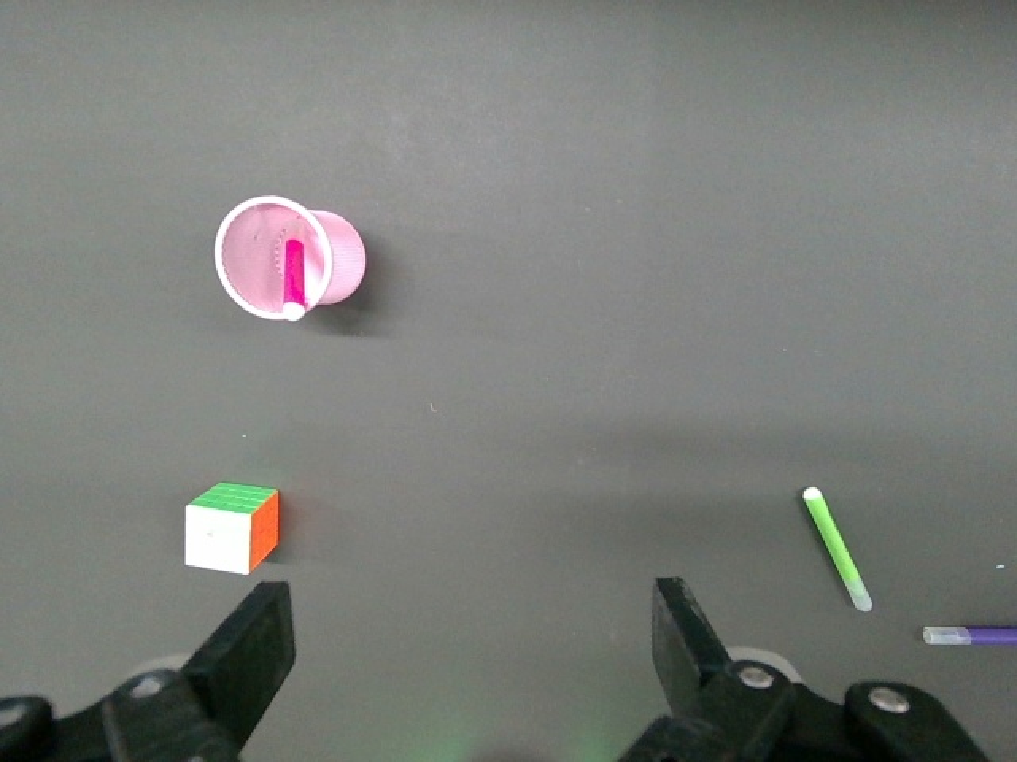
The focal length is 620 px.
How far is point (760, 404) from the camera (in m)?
0.549
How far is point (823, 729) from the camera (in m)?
0.099
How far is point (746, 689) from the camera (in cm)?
10.2
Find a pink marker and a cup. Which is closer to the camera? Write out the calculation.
Pink marker: at (294, 308), depth ≈ 45.5 cm
Cup: at (270, 230), depth ≈ 50.9 cm
Comparison: 45.5 < 50.9
Answer: pink marker
